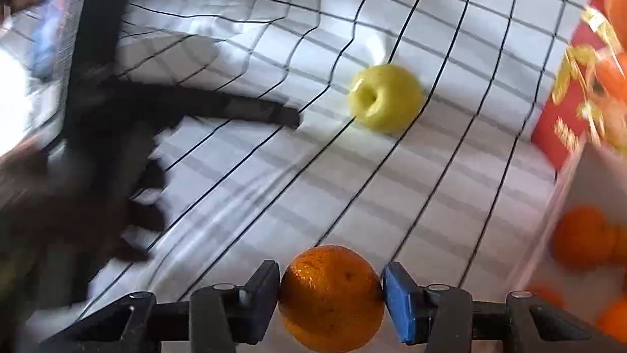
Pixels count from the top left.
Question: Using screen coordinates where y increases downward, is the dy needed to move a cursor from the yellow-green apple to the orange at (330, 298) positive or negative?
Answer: positive

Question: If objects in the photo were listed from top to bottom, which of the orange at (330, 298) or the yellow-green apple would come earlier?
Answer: the yellow-green apple

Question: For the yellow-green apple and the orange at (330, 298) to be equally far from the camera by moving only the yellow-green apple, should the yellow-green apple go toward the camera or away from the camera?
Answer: toward the camera

